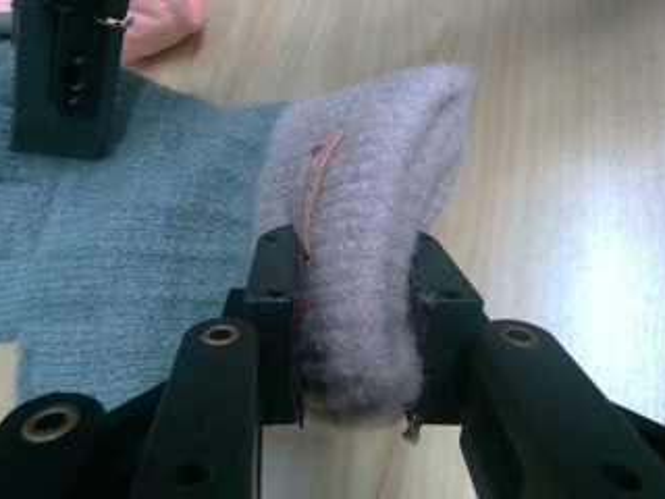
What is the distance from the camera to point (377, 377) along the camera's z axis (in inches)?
3.24

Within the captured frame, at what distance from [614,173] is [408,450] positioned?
0.469 ft

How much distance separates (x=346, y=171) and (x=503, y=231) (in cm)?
12.1

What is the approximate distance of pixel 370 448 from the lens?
172mm

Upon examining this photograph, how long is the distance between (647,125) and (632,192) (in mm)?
35

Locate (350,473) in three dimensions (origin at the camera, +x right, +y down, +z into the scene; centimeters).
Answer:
(0.6, 8.4, 17.0)

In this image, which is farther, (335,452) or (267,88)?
(267,88)

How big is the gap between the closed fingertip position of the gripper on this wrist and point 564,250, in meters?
0.119

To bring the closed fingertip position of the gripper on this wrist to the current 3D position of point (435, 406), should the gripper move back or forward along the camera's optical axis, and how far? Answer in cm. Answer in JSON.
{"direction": "back", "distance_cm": 3.3}

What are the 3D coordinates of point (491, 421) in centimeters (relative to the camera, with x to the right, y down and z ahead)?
(2.4, 2.6, 6.9)

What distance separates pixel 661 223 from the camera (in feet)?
0.610

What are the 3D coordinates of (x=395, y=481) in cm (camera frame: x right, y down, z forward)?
(2.3, 8.5, 16.6)

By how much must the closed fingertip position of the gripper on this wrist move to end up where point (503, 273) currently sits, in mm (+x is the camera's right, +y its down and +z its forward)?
(68, 2, 76)

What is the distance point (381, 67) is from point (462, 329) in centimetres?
20.5

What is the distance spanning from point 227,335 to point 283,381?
0.041ft

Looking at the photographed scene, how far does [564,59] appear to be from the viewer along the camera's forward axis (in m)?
0.227

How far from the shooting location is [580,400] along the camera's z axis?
0.060m

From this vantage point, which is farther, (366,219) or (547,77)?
(547,77)

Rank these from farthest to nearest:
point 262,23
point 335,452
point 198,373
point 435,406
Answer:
1. point 262,23
2. point 335,452
3. point 435,406
4. point 198,373

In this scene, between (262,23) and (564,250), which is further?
(262,23)

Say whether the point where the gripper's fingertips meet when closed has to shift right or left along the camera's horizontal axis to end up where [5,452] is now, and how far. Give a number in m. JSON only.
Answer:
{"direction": "left", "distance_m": 0.038}

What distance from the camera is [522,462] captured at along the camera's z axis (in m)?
0.058

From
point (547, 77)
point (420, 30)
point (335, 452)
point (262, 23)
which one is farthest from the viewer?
point (262, 23)

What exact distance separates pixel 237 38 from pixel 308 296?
9.69 inches

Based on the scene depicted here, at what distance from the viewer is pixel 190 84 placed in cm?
27.5

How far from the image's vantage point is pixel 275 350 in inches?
2.92

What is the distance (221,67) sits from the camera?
0.903 feet
